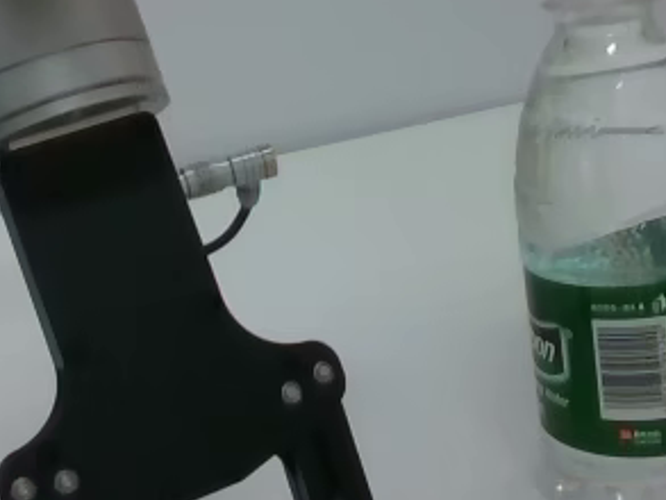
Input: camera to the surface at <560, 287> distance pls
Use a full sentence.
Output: The surface at <560, 287> sits 404 mm from the camera.
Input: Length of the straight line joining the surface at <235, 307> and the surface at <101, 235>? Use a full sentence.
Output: The surface at <101, 235> lies at a distance from the surface at <235, 307> of about 341 mm.
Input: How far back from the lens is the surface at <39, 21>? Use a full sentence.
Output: From where the picture was taken, the surface at <39, 21> is about 308 mm away.
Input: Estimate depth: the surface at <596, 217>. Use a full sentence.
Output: The distance between the lens and the surface at <596, 217> is 393 mm.
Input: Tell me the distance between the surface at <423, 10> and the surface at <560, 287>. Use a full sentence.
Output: Taking depth into account, the surface at <423, 10> and the surface at <560, 287> are 562 mm apart.
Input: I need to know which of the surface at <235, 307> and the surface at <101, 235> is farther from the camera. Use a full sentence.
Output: Depth comparison of the surface at <235, 307> and the surface at <101, 235>: the farther is the surface at <235, 307>.
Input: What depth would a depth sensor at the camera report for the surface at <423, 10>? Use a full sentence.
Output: The z-distance from the camera to the surface at <423, 10> is 937 mm.
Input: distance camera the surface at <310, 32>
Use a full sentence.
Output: The surface at <310, 32> has a depth from the camera of 918 mm.
